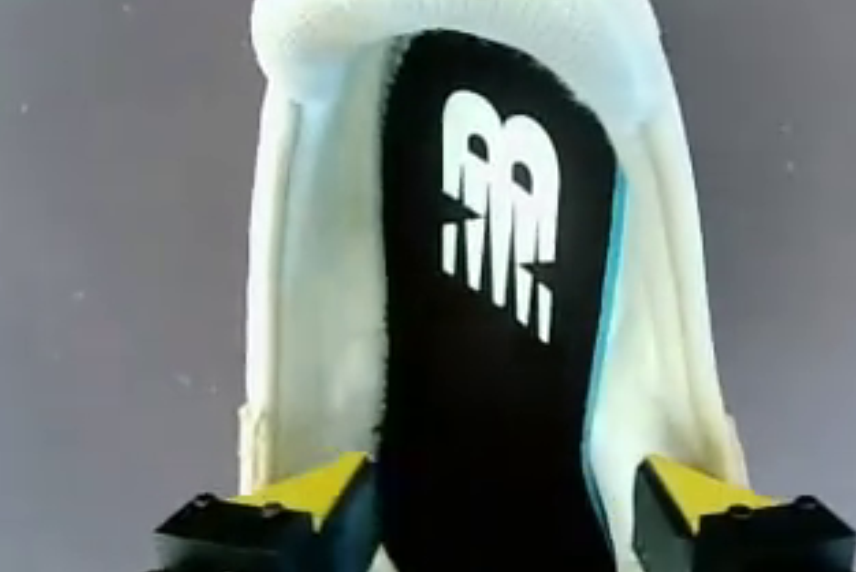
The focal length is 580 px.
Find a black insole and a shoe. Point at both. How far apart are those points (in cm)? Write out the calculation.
Black insole: pixel (490, 521), depth ~ 14.1 cm
Shoe: pixel (479, 286), depth ~ 14.2 cm
Offset across the image ~ 6.3 cm
Depth offset = 14.2 - 14.1 = 0.1 cm
Straight-line distance = sqrt(offset across the image**2 + depth offset**2) = sqrt(6.3**2 + 0.1**2) = 6.3 cm
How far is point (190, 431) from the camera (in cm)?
19.8
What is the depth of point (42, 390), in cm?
19.4
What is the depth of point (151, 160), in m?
0.17
